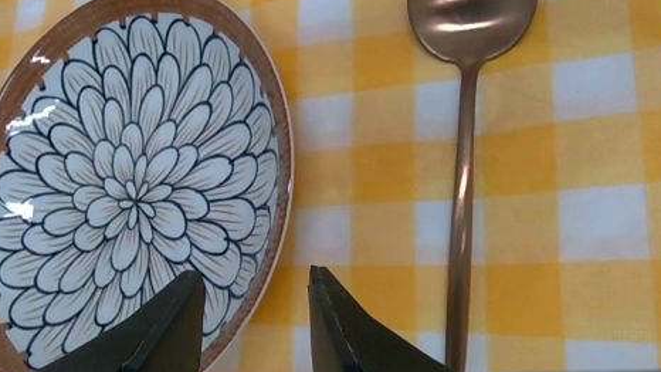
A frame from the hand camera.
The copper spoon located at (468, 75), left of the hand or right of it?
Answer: right
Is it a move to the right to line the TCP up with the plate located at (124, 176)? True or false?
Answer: false
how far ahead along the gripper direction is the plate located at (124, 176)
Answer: 0.119 metres
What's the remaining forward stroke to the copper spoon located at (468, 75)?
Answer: 0.099 metres
